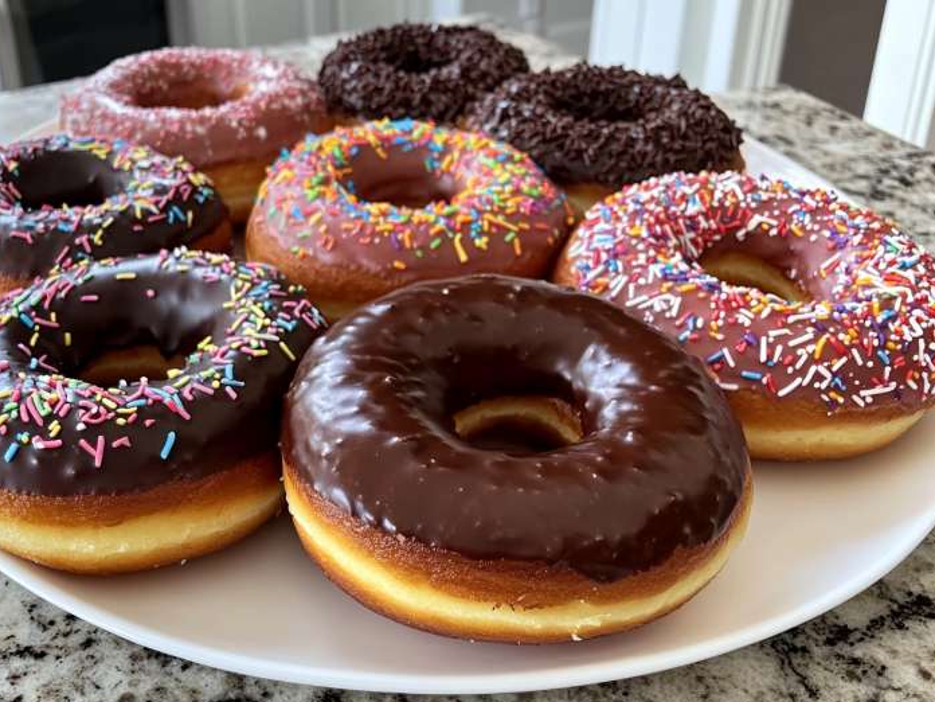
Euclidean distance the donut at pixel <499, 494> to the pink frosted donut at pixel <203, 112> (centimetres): 21.5
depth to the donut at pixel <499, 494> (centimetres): 33.4
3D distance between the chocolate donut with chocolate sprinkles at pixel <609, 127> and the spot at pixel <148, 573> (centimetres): 20.9
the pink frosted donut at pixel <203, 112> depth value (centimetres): 50.0
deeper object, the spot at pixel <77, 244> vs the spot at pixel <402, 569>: spot at pixel <77, 244>
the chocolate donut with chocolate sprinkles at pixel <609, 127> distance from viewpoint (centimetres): 48.2
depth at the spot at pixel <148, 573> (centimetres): 36.0
